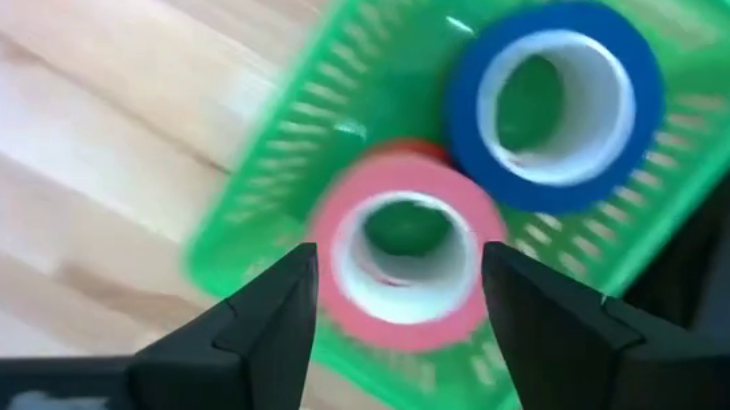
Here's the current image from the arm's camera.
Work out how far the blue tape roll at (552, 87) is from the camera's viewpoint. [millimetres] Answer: 169 mm.
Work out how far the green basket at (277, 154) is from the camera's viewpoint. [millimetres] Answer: 185 mm.
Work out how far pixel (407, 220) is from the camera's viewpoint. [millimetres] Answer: 184 mm.
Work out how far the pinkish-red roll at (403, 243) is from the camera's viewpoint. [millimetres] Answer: 186 mm.
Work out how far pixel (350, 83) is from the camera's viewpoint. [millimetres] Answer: 177 mm.
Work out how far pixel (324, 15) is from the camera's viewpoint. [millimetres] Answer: 171 mm.
